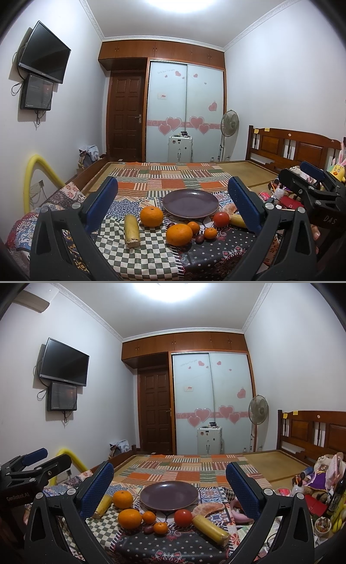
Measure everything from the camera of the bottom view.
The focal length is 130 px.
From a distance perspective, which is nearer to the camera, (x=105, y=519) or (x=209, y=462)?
(x=105, y=519)

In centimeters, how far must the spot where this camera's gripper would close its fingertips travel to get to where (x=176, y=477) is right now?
91.9

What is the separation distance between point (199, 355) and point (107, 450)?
2.339 m

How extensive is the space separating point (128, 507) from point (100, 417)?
182.6 cm

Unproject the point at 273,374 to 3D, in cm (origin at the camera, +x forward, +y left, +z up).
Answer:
(133.8, -144.4, 73.0)

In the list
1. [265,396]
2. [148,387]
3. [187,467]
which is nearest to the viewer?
[187,467]

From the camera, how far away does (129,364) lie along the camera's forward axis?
2.705m

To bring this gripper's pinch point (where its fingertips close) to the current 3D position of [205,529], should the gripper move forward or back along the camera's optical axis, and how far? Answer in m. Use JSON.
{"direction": "forward", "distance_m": 0.094}

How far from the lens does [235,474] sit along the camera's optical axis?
9.3cm

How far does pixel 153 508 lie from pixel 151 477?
687mm

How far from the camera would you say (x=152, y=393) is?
303.0cm

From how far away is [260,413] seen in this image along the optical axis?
62.25 inches

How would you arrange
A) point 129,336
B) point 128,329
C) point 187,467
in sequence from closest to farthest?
point 187,467 → point 128,329 → point 129,336

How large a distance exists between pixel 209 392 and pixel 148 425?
1.581 meters

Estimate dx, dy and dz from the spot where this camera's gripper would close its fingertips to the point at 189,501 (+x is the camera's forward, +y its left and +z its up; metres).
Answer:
(0.233, -0.062, -0.194)

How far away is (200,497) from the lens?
409mm

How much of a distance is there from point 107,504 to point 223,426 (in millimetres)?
2198

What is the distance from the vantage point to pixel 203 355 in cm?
217.3

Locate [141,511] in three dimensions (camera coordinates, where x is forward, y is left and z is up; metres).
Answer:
(0.339, 0.083, -0.258)

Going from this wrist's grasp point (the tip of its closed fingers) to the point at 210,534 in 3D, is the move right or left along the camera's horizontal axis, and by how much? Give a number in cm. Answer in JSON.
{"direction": "right", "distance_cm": 8.7}

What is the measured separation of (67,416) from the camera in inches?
47.63

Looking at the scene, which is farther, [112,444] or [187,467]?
[112,444]

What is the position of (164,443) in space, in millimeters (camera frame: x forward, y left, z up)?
(3047, 126, -393)

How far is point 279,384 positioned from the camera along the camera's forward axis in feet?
3.982

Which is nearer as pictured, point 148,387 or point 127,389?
point 127,389

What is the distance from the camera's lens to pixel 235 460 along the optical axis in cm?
122.1

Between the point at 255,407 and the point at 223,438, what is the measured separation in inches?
32.41
